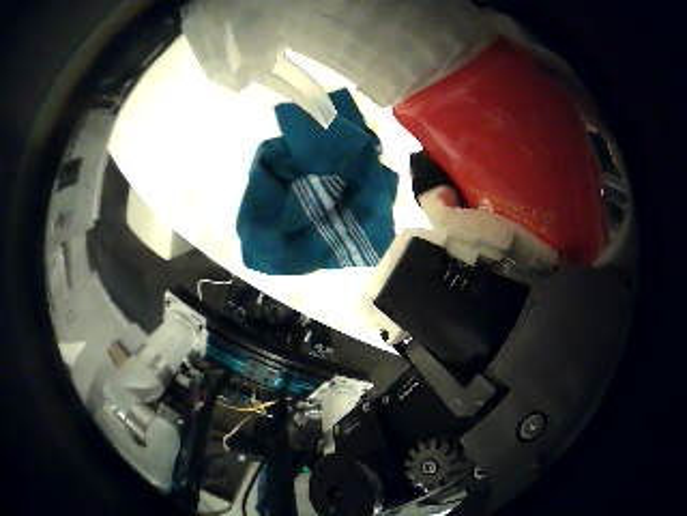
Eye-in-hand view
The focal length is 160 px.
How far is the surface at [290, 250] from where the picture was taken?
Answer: 30.2 centimeters
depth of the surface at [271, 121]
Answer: 25.4 centimeters
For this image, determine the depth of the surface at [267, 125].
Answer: 25.6 centimeters
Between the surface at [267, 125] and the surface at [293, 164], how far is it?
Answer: 12.5 centimeters
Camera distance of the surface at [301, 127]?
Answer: 22.0 centimeters
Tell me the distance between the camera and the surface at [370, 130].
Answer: 23.8 centimeters
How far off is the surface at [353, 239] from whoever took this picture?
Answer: 28.1 centimeters
